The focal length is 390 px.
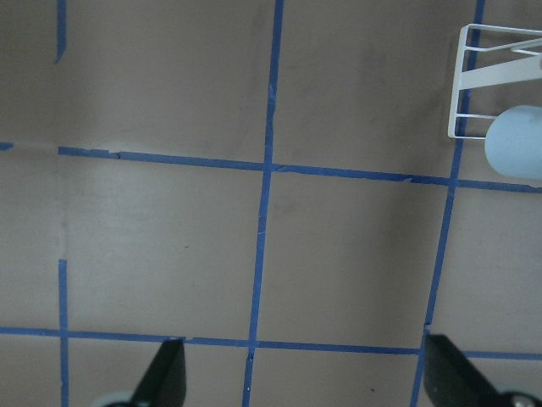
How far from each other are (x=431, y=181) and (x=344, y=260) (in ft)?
0.500

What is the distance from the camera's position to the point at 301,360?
0.541 metres

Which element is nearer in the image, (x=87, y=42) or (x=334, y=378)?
(x=87, y=42)

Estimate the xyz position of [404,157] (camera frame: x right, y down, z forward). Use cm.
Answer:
(16.3, -5.5, 49.6)

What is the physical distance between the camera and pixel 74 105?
45.9 centimetres

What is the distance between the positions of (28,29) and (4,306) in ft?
1.122

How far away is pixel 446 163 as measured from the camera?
500 millimetres

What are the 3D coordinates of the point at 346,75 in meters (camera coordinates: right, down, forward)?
(0.085, -0.152, 0.473)

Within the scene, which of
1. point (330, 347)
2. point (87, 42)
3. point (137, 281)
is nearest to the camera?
point (87, 42)

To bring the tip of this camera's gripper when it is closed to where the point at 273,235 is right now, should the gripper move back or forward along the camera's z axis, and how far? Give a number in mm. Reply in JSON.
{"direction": "forward", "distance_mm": 345}

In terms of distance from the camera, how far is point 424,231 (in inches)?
20.32

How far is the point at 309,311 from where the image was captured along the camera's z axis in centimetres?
52.8

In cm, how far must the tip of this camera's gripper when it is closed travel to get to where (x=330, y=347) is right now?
41.1

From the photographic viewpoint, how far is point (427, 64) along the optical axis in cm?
47.6

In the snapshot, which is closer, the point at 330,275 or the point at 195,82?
the point at 195,82

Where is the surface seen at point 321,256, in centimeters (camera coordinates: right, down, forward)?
(6.0, 7.3, 51.4)

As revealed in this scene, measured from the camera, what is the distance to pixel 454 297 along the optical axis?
0.537 metres

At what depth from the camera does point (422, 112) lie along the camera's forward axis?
0.486 metres

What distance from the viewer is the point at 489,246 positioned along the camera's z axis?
52.5 centimetres

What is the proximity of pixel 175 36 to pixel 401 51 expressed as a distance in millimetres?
268

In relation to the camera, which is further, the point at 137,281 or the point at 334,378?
the point at 334,378

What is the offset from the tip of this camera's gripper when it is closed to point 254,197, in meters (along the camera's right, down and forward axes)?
(-0.038, -0.065, 0.334)

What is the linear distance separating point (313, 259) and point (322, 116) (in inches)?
7.25

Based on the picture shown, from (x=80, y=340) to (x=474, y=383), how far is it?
0.528 metres

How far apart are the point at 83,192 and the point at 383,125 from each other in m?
0.378

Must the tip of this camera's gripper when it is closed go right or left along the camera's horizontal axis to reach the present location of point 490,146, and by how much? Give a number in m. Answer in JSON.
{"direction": "right", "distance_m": 0.225}

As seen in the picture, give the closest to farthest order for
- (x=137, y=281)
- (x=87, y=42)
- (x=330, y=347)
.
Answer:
(x=87, y=42) < (x=137, y=281) < (x=330, y=347)
